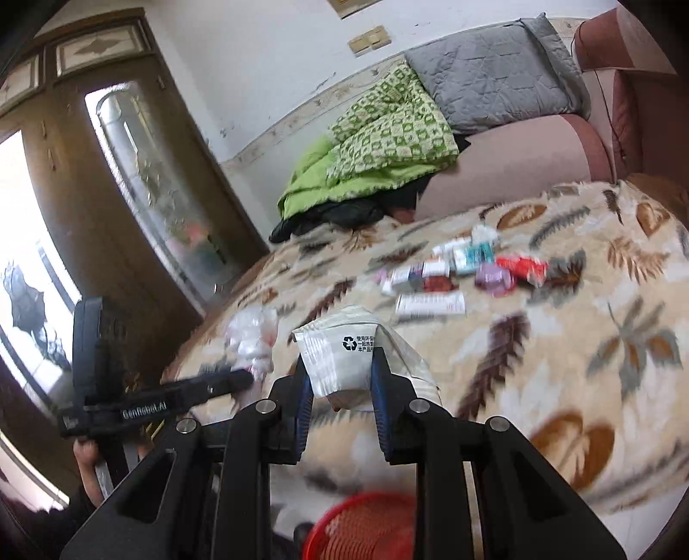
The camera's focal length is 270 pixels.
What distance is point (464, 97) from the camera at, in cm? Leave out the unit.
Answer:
60.9
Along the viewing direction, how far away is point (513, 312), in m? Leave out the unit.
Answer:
0.323
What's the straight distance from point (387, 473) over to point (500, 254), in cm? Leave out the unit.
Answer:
42.9
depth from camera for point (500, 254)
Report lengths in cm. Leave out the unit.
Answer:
45.1
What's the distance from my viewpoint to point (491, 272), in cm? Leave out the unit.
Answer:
37.8
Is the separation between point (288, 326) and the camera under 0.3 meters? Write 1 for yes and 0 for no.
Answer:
0
